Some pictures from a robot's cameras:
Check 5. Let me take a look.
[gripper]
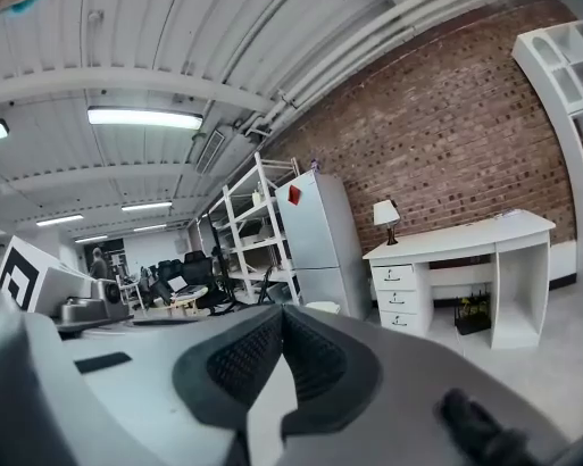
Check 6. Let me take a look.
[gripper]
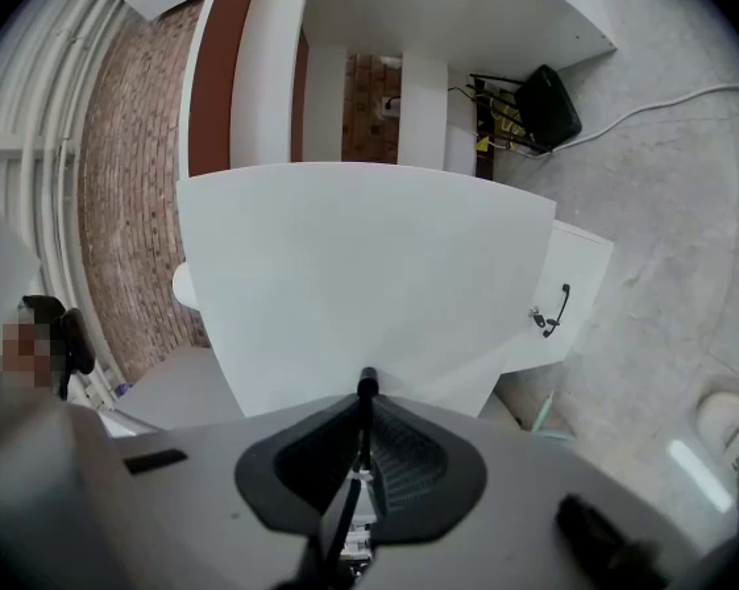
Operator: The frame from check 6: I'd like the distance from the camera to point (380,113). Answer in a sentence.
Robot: Measured from the camera, point (380,113) is 2.1 feet away.
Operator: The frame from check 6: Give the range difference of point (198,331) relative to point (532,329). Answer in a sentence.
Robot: Along the optical axis, point (198,331) lies beyond point (532,329) by 1.8 feet.
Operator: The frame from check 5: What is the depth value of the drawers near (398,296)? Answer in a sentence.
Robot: From where the picture was taken, the drawers near (398,296) are about 3.7 feet away.
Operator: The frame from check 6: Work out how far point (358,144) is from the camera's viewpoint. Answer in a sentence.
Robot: The distance from the camera to point (358,144) is 2.3 feet.
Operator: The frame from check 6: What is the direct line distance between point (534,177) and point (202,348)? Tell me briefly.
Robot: Straight-line distance, point (534,177) to point (202,348): 5.2 feet.
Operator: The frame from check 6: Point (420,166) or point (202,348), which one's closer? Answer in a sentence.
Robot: Of the two, point (202,348) and point (420,166), the one nearest the camera is point (420,166).
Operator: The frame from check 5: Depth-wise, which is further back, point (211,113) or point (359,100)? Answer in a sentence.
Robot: Of the pair point (211,113) and point (359,100), the one farther out is point (211,113).
